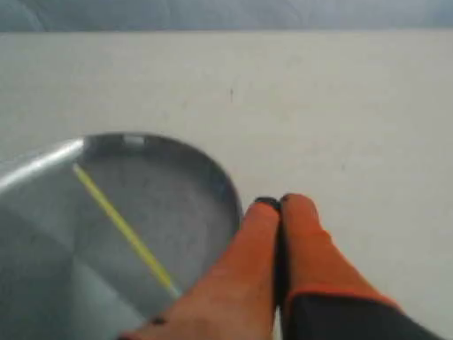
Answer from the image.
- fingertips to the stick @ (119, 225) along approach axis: 20.1 cm
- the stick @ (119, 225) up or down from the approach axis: down
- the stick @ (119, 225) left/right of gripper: left
